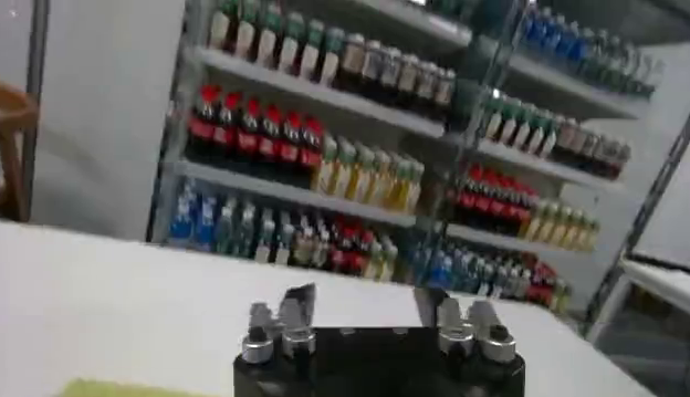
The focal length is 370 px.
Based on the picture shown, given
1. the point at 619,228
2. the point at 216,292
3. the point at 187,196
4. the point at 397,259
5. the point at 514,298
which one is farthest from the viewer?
the point at 619,228

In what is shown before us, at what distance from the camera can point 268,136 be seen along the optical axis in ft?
4.039

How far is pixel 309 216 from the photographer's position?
1508 mm

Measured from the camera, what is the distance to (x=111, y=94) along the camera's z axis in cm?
158.1

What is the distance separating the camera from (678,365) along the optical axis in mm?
2683

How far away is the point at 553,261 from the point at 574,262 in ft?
0.588

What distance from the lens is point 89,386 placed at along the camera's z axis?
276 mm

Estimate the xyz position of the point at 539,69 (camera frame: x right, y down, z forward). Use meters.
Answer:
(0.744, -0.496, 1.399)

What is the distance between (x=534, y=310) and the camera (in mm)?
725

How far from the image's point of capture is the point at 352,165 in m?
1.347

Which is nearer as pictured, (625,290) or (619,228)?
(625,290)

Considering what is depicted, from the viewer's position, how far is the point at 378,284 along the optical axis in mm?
620

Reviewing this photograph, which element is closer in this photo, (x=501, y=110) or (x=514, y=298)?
(x=501, y=110)

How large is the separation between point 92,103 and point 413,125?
1.373m

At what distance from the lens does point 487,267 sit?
161.5 cm

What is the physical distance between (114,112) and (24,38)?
15.57 inches

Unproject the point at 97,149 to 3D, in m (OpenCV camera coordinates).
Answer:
(-1.114, -0.219, 1.635)

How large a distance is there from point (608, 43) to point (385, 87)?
0.972m

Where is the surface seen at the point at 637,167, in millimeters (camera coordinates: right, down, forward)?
(1888, -199, 2339)

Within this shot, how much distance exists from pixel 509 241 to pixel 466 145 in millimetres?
544

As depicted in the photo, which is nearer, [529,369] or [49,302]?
[49,302]

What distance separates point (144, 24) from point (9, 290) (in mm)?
1517

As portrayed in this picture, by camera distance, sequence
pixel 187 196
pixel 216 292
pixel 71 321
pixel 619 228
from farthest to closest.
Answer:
1. pixel 619 228
2. pixel 187 196
3. pixel 216 292
4. pixel 71 321
